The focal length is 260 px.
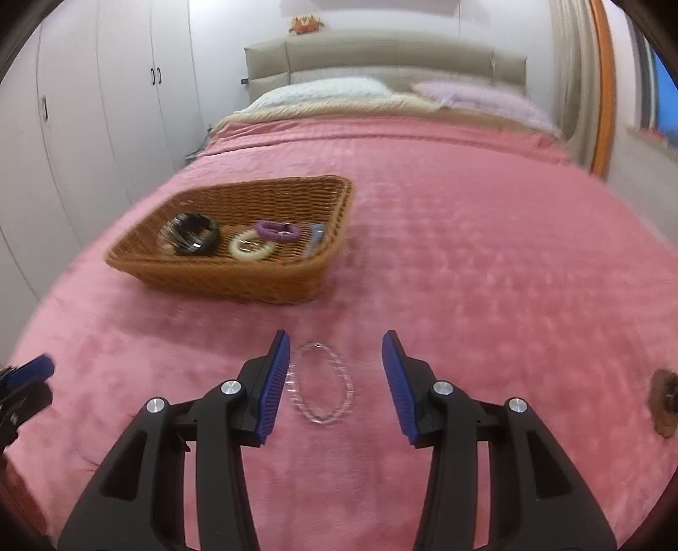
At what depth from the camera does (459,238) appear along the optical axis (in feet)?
0.988

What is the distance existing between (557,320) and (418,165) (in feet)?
1.496

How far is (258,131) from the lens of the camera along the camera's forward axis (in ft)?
3.091

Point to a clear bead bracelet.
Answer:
(321, 382)

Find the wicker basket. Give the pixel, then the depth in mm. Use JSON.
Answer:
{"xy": [237, 276], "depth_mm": 190}

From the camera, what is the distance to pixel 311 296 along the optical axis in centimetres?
23.6

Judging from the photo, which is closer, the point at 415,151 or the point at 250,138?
the point at 415,151

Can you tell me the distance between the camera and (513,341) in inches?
7.17

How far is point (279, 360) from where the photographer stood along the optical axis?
98 mm

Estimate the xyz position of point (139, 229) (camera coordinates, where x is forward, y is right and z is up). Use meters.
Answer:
(0.275, -0.270, 0.062)

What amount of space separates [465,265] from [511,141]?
97.8 centimetres

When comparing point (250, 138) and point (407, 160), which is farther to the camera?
point (250, 138)

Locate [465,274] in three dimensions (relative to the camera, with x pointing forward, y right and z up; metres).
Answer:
(0.251, 0.133, 0.002)

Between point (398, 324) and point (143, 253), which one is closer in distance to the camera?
point (398, 324)

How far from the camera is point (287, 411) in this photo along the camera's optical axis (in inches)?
6.27

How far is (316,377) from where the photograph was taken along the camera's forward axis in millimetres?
180

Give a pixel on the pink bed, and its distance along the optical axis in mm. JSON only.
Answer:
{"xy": [466, 254], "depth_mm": 275}

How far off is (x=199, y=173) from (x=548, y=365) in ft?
2.798

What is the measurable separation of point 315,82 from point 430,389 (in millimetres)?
1359

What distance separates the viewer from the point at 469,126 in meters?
0.889
